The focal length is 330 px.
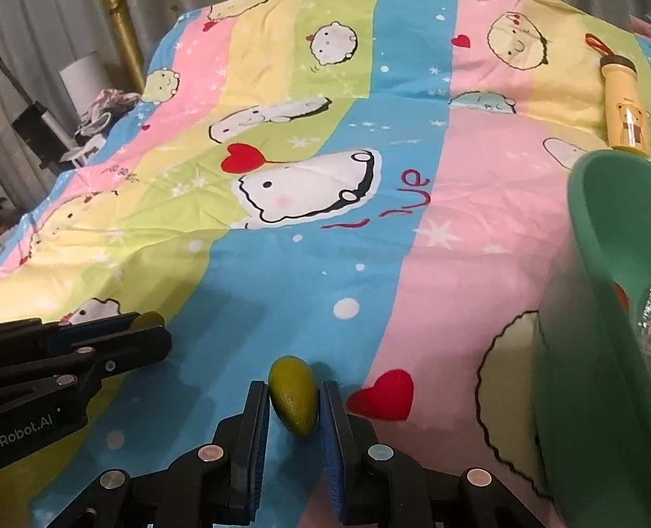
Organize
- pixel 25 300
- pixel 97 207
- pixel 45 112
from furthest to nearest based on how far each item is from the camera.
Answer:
pixel 45 112, pixel 97 207, pixel 25 300

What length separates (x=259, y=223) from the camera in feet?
0.761

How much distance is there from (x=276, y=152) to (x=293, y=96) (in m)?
0.226

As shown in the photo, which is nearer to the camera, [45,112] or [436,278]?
[436,278]

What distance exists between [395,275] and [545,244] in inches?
4.37

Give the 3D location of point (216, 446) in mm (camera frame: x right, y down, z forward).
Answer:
(-29, 48, 74)

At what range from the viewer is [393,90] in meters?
0.436

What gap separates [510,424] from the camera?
10.4cm

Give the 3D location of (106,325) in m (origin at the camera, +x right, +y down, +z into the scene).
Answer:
(-0.112, 0.029, 0.138)

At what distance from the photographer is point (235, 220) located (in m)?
0.237

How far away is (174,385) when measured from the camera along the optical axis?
0.472ft

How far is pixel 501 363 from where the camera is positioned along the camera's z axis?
0.406 ft

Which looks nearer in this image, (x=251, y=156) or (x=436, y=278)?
(x=436, y=278)

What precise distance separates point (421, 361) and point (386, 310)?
3.4cm

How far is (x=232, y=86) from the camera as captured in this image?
1.614 ft

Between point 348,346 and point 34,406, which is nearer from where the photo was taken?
point 34,406

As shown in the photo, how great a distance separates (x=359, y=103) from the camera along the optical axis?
1.279 feet

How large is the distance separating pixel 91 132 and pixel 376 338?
0.773 m

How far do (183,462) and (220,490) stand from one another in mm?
12

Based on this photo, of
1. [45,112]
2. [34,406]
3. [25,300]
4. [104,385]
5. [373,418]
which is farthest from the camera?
[45,112]

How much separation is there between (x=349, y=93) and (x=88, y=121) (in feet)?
1.979

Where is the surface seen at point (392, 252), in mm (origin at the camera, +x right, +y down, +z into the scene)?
(37, -7, 181)

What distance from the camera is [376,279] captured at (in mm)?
170
